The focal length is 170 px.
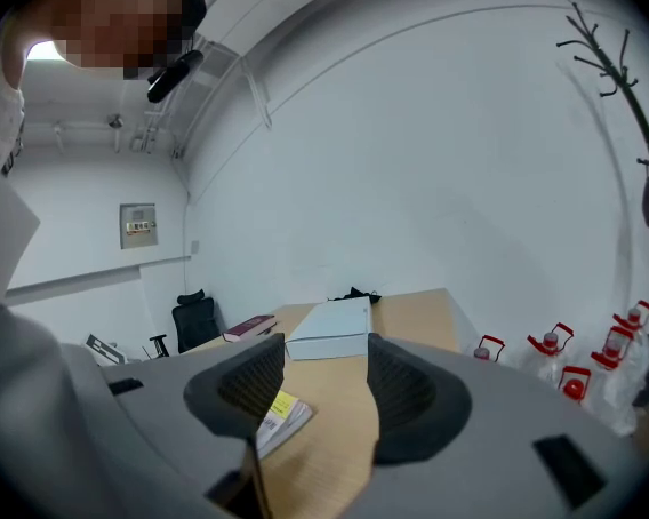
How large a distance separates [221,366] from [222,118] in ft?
7.241

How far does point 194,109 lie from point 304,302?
2.520 metres

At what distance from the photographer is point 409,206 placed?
675mm

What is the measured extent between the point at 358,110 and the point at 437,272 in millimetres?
872

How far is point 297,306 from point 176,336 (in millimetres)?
1776

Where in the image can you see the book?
(283, 413)

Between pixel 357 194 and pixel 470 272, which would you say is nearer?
pixel 470 272

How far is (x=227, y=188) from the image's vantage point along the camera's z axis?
136.5 cm

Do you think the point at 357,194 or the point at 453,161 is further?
the point at 357,194

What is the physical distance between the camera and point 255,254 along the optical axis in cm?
127.3

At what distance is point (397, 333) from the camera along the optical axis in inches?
18.16

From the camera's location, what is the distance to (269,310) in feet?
4.247

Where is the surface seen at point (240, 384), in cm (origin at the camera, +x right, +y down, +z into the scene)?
(-3.9, 5.9, 6.7)

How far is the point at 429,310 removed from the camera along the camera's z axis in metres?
0.521

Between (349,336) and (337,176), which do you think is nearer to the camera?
(349,336)

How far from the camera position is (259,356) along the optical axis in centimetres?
8.5

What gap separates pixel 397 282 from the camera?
76.3 centimetres

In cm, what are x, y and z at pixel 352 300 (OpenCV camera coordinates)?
(11.6, 17.0, 70.9)
